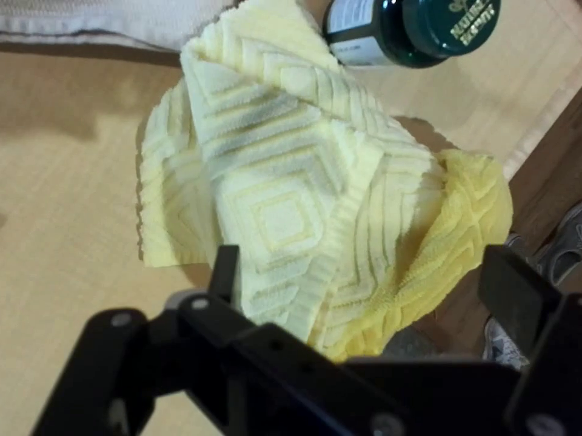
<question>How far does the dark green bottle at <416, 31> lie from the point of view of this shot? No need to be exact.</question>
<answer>8 inches</answer>
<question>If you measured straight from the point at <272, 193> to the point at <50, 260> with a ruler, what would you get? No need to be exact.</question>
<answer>6 inches</answer>
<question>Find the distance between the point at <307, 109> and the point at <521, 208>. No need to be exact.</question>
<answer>52 inches</answer>
